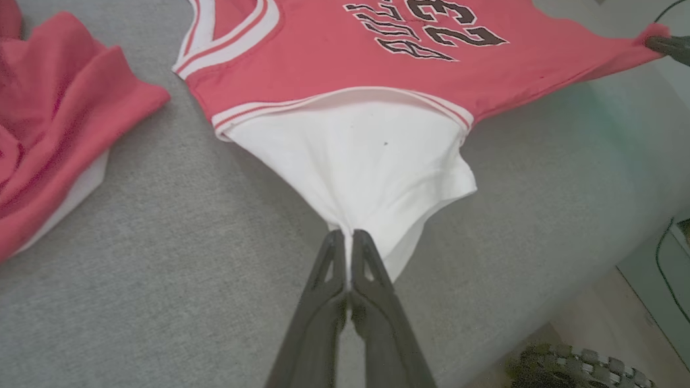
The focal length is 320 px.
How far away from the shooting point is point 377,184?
139 mm

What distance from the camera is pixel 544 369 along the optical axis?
0.492m

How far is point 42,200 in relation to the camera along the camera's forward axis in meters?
0.151

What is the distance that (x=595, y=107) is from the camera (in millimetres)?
372

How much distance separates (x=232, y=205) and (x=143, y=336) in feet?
0.269

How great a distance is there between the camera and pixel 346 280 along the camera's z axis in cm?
8.3

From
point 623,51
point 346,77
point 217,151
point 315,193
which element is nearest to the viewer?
point 315,193

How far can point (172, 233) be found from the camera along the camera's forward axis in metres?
0.177

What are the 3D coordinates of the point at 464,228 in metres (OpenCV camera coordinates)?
(0.091, 0.026, 0.244)

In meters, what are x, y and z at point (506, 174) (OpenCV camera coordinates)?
(0.140, -0.016, 0.278)

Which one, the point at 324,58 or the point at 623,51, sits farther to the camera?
the point at 623,51

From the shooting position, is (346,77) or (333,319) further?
(346,77)

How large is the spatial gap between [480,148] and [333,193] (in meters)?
0.192

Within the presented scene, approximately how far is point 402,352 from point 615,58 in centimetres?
35.4

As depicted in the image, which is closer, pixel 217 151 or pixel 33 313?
pixel 33 313

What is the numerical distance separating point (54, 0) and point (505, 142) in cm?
36.9

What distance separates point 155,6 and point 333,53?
13.7 centimetres

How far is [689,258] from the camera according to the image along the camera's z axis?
66.8 centimetres

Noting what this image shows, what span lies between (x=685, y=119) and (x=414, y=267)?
0.568m

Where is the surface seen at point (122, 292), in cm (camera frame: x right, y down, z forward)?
(-11.3, 5.0, 15.9)

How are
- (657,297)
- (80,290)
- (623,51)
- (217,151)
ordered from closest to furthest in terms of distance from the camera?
(80,290)
(217,151)
(623,51)
(657,297)

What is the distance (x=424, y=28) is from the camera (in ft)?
1.026

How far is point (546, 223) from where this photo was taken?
0.917 feet
